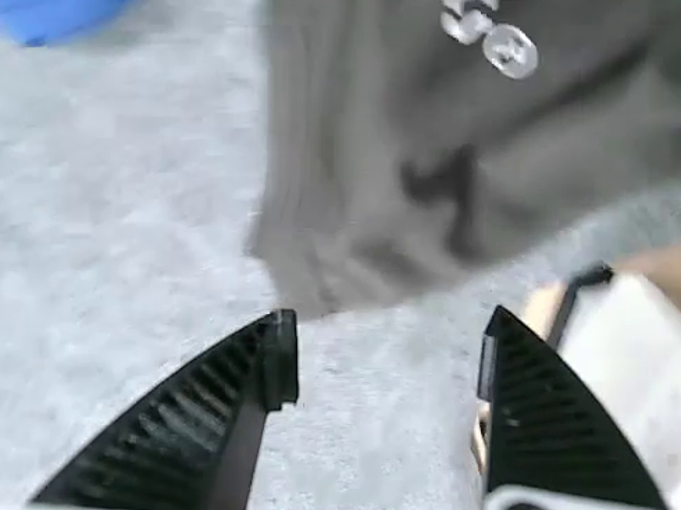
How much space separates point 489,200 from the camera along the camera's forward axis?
0.708 feet

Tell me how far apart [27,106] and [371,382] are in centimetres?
16.6

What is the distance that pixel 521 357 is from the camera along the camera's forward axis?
0.12 metres

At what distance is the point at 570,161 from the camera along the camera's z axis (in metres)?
0.21

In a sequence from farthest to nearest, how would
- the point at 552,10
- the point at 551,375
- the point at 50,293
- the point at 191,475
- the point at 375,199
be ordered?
the point at 50,293, the point at 375,199, the point at 552,10, the point at 551,375, the point at 191,475

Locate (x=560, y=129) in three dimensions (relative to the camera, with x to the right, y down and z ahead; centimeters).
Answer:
(7.1, -4.0, 20.4)

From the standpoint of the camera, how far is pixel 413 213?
221 millimetres

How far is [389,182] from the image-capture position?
21.9 cm

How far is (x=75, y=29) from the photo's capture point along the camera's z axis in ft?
0.65

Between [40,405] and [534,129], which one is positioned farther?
[40,405]

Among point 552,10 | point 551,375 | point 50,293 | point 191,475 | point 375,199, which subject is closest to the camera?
point 191,475

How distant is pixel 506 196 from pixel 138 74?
0.13 m

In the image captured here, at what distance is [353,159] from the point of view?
21.8 centimetres

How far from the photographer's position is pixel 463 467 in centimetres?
26.2

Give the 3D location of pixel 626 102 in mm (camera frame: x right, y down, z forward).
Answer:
(88, -47, 197)

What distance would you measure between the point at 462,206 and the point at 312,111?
0.199 ft

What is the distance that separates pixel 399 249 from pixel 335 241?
2.3 centimetres

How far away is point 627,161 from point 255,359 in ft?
0.49

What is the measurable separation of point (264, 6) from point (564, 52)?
96mm

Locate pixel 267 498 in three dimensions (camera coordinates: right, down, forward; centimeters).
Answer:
(-3.2, 10.5, 28.1)

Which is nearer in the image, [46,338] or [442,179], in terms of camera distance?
[442,179]

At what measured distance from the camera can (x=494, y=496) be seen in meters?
0.08

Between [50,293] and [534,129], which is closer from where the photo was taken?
[534,129]
